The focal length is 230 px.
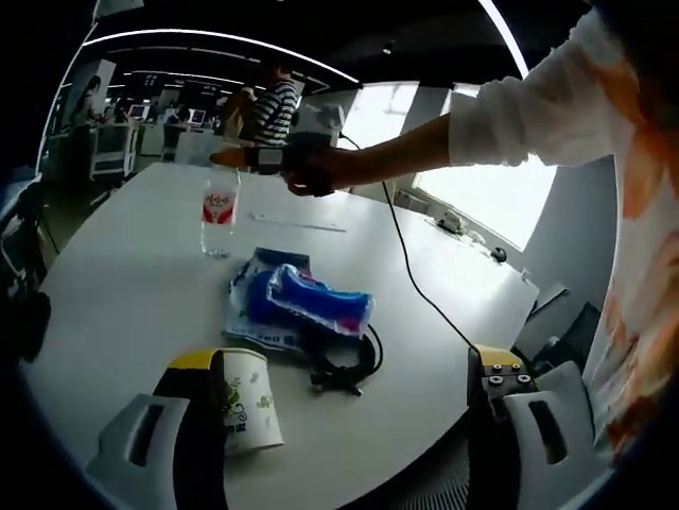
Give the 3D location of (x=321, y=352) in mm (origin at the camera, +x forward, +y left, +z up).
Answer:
(243, 28, -117)

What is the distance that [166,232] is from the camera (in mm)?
337

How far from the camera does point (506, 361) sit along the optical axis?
0.227 ft

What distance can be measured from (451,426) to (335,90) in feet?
20.026

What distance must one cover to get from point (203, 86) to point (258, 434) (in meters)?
3.627

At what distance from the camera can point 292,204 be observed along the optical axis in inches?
29.73

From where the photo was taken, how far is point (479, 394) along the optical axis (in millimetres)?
61

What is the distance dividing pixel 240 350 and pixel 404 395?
0.669 ft

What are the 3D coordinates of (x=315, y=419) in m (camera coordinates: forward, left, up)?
(0.175, 0.030, -0.165)

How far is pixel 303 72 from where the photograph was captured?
4060mm

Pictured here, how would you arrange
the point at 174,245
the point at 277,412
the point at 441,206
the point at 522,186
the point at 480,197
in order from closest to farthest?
the point at 277,412 → the point at 174,245 → the point at 522,186 → the point at 480,197 → the point at 441,206

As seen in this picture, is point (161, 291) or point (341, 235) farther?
point (341, 235)

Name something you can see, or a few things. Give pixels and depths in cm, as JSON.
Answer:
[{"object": "paper cup", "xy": [246, 412], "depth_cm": 11.4}, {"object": "blue packet", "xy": [308, 302], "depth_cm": 27.9}]

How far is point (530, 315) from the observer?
680 mm

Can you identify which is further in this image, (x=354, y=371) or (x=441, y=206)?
(x=441, y=206)

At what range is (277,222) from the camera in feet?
1.866

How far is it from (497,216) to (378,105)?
297.2cm

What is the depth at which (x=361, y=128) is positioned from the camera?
12.757ft
